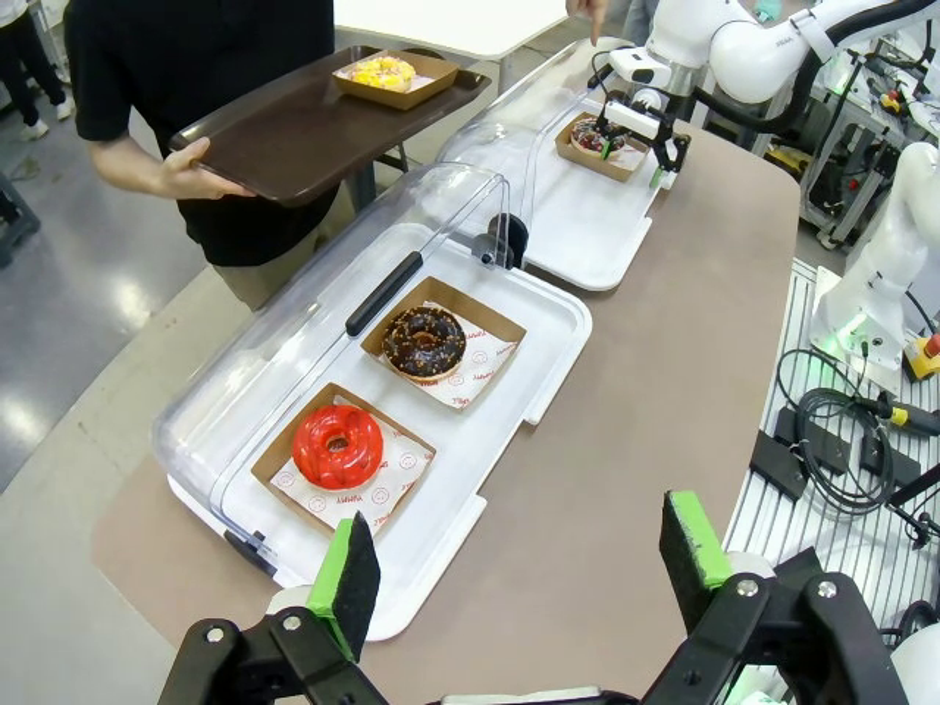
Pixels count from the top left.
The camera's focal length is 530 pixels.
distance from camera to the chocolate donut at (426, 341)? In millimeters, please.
Roughly 595 millimeters.

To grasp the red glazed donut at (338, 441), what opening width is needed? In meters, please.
Roughly 0.090 meters.

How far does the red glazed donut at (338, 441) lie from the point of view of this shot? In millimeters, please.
Roughly 521 millimeters.

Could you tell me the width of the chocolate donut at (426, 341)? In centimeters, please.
Roughly 9.2 centimeters.

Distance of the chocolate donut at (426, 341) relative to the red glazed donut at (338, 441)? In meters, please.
Roughly 0.152 meters.

